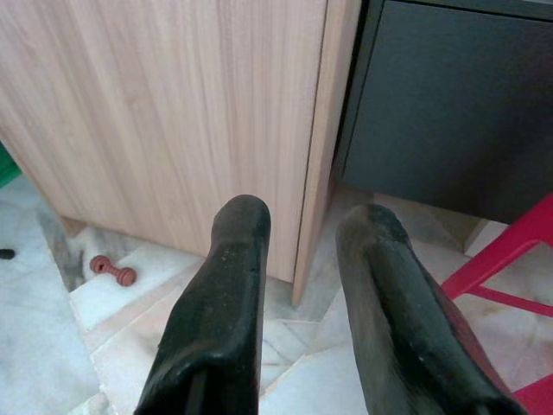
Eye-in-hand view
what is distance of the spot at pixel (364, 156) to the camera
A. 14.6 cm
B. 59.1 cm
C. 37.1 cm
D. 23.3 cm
B
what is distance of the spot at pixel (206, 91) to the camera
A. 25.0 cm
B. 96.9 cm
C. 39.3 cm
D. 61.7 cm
C
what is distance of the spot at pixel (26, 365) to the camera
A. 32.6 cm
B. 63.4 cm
B
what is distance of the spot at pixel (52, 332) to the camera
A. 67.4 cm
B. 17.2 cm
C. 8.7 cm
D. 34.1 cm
A
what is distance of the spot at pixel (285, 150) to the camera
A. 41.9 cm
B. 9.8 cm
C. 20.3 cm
A
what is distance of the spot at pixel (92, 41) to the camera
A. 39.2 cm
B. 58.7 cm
A
